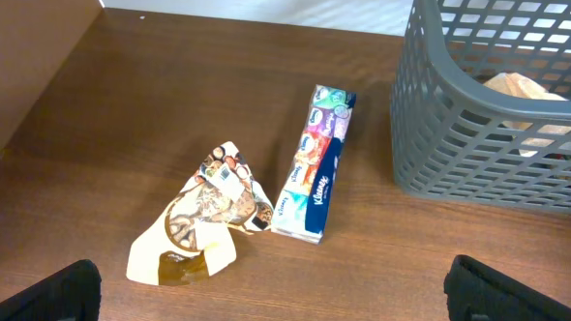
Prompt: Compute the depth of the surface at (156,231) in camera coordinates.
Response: ~415 millimeters

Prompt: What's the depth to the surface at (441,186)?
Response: ~437 millimeters

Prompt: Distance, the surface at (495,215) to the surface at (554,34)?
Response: ~288 millimeters

